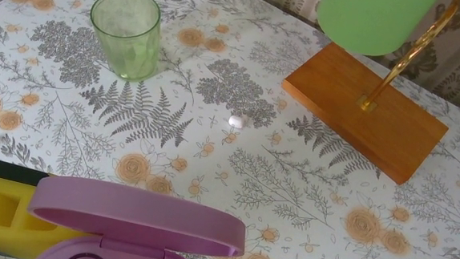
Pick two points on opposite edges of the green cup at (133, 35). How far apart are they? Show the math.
Physical size ≈ 7.4 cm
Edge pixels: (97, 35), (159, 35)
Apparent size = 159 - 97 = 62 px
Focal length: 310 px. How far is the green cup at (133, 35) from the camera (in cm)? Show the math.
Depth = focal length * physical size / apparent size = 310 * 7.4 / 62 = 37.0 cm
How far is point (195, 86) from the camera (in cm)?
45.2
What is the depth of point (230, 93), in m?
0.452
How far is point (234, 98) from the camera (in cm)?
44.9
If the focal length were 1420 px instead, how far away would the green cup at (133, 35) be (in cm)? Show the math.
Depth = focal length * physical size / apparent size = 1420 * 7.4 / 62 = 169.5 cm
